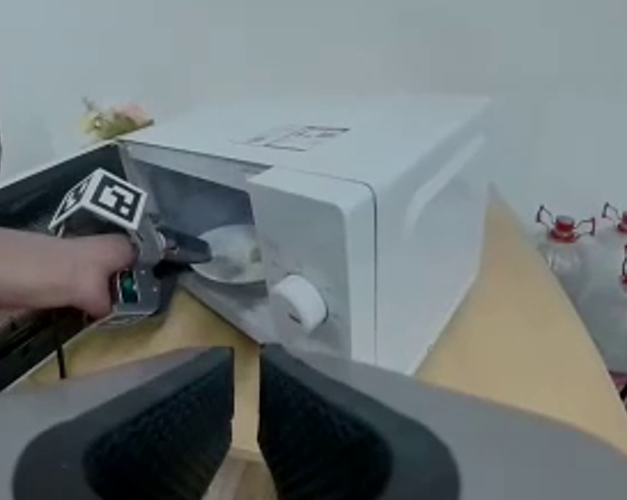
Where in the image can you see a microwave?
Answer:
x=315, y=186
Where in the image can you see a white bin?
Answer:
No white bin in view, so I can't say.
Give the depth of the surface at x=138, y=193 relative to the camera. No need to be exact.
Answer:
The distance from the camera to the surface at x=138, y=193 is 36 cm.
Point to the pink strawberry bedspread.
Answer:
I can't spot any pink strawberry bedspread.
